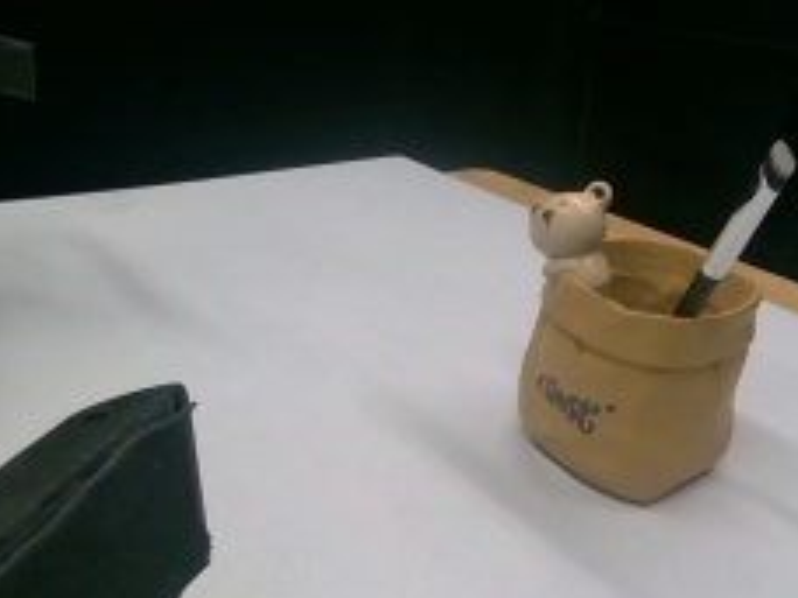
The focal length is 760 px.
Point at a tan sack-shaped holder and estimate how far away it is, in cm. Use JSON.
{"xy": [631, 372], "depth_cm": 25.8}
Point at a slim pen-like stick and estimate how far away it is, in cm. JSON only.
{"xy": [778, 166], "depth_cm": 19.3}
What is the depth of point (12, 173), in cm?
112.6
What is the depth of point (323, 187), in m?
0.620
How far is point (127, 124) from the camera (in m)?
1.202
